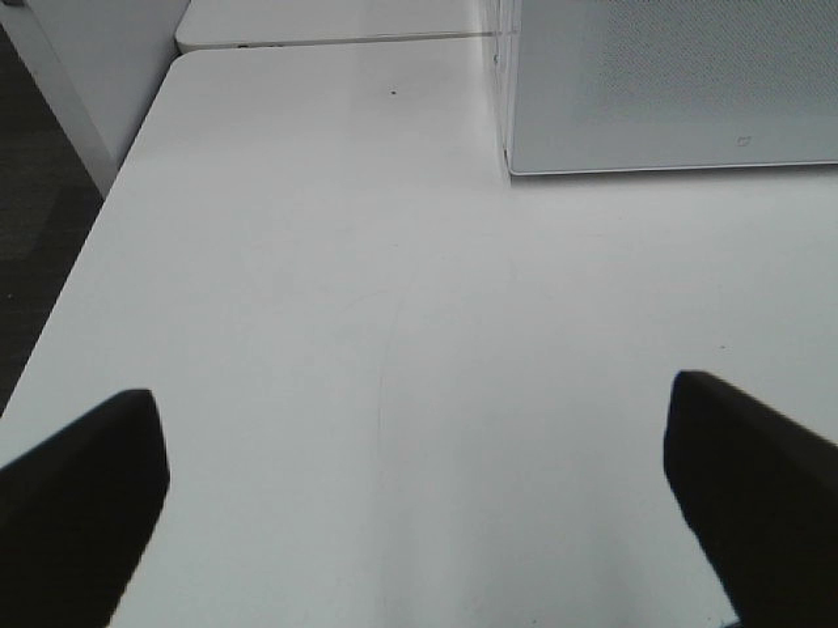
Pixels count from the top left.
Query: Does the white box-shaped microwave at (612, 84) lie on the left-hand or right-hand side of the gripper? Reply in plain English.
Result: It's right for the white box-shaped microwave at (612, 84).
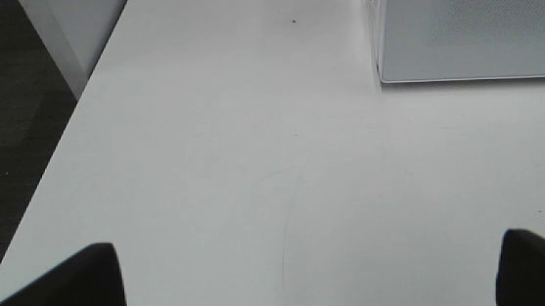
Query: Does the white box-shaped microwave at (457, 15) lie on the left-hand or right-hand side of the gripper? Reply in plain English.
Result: It's right for the white box-shaped microwave at (457, 15).
